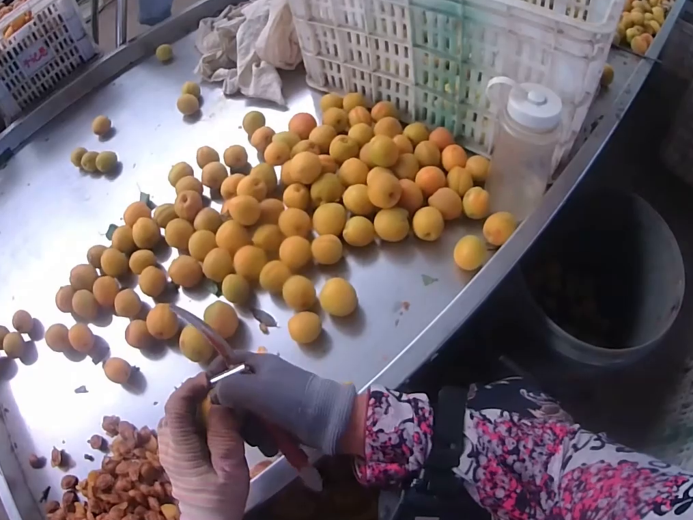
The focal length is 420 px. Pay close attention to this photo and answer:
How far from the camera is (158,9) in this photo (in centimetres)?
90.7

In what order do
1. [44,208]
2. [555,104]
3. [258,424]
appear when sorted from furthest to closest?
[44,208] → [555,104] → [258,424]

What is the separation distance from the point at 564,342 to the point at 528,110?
0.295 metres

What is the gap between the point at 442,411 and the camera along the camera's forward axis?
0.305 meters

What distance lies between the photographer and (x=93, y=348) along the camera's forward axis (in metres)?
0.511

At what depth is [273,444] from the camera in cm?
32.1

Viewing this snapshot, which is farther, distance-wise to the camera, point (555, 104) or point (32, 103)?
point (32, 103)

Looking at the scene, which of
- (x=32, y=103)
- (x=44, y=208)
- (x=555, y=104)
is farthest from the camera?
(x=32, y=103)

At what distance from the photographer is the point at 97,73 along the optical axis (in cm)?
84.8

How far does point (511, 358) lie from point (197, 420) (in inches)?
21.31

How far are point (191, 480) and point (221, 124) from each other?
626 millimetres

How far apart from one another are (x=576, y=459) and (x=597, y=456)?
17 mm

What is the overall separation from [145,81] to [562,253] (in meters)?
0.980

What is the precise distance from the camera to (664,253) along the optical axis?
0.532m

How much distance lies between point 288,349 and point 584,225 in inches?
21.97

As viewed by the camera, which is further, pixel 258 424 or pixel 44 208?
pixel 44 208

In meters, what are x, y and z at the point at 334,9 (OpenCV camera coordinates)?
(-0.018, -0.382, 0.558)

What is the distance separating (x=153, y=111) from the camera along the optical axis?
0.779m

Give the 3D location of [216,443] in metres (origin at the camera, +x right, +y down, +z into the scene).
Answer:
(-0.094, 0.138, 0.278)

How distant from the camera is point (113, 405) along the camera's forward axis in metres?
0.476

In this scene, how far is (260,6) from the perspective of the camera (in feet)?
2.418

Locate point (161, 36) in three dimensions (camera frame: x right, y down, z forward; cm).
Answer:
(-47.1, -54.8, 86.6)

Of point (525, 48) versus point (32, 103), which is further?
point (32, 103)
